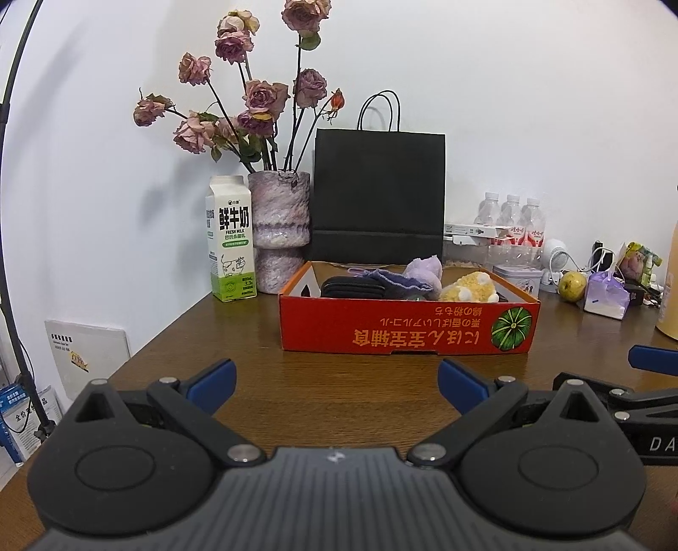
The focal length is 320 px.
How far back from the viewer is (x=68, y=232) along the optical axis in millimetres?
688

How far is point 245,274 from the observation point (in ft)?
1.881

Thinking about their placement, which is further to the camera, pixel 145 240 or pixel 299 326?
pixel 145 240

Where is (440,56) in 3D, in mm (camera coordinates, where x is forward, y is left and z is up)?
(589, -248, 546)

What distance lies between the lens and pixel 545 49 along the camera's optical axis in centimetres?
55.7

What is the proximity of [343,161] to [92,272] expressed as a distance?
0.769 meters

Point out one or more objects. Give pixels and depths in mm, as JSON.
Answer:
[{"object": "yellow plush", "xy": [468, 288], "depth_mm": 369}, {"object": "pale lilac plush", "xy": [424, 269], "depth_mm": 397}, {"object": "shallow red box", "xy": [407, 326], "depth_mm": 353}, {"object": "wooden table", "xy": [254, 381], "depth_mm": 307}, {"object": "dark purple knitted cloth", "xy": [401, 282], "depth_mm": 365}, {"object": "black pouch", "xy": [349, 286], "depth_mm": 352}]

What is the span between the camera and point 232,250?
0.548 meters

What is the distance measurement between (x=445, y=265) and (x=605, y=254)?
514 millimetres

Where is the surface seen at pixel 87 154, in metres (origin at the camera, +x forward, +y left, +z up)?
(0.637, 0.718, 0.369)

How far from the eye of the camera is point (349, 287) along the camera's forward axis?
35.2 cm

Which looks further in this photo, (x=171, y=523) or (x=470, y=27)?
(x=470, y=27)

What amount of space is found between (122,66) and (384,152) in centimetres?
79.2

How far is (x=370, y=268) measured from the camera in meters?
0.565

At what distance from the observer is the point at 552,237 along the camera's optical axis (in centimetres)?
69.0

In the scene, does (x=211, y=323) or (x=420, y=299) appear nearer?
(x=420, y=299)

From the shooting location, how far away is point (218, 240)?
529 millimetres

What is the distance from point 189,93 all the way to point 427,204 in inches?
24.56
